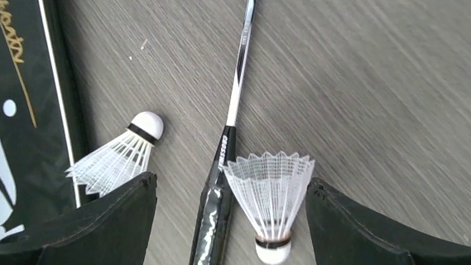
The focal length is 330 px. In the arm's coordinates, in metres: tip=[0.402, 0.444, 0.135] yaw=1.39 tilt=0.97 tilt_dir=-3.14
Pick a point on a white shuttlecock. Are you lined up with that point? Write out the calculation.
White shuttlecock: pixel (108, 167)
Where the gripper would land if lowered vertically: (254, 176)
Gap right in the image ≈ -0.114 m
Gap up in the image ≈ 0.003 m
Image right, in the arm's axes = (cos(yaw), sin(yaw)) = (cos(1.39), sin(1.39)) = (0.180, 0.984)
Image up, in the arm's axes = (-sin(yaw), cos(yaw)) = (-0.984, 0.180)
Move = gap right * image right + gap up * image up = -0.114 * (0.180, 0.984) + 0.003 * (-0.984, 0.180) = (-0.023, -0.112) m
Target = tip + move = (0.402, 0.444) + (-0.023, -0.112) = (0.379, 0.332) m
Length of the move = sqrt((-0.023)^2 + (-0.112)^2) = 0.114 m
Lined up (within 0.02 m)? 0.114 >= 0.02, so no
